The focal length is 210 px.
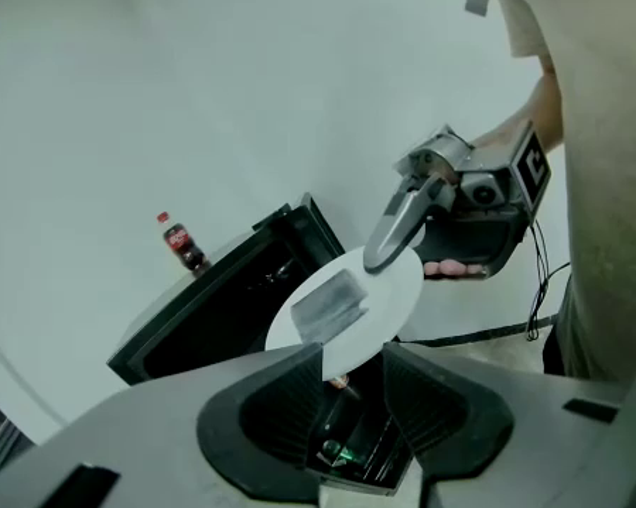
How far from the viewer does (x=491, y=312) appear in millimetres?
732

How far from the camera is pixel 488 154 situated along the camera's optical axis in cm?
12.6

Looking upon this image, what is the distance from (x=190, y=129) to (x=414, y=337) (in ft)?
4.608

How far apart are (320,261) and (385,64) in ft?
1.895

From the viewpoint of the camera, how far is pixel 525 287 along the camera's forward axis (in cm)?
60.9

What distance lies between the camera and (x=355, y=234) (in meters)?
0.772

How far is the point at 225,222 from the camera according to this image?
3.014 feet

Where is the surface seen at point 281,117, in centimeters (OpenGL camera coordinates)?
(-13.4, 46.0, -65.0)

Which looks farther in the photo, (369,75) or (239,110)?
(239,110)

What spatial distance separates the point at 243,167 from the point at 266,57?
0.413 m

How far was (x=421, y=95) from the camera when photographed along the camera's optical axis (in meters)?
0.461

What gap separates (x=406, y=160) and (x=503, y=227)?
0.122 metres

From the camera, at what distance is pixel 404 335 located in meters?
0.985

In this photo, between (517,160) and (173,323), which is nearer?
(517,160)

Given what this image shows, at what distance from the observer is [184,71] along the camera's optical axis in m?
0.655

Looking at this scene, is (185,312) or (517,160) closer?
(517,160)

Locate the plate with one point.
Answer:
[389,298]

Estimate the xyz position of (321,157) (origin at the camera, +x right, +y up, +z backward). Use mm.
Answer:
(6, 322, -671)
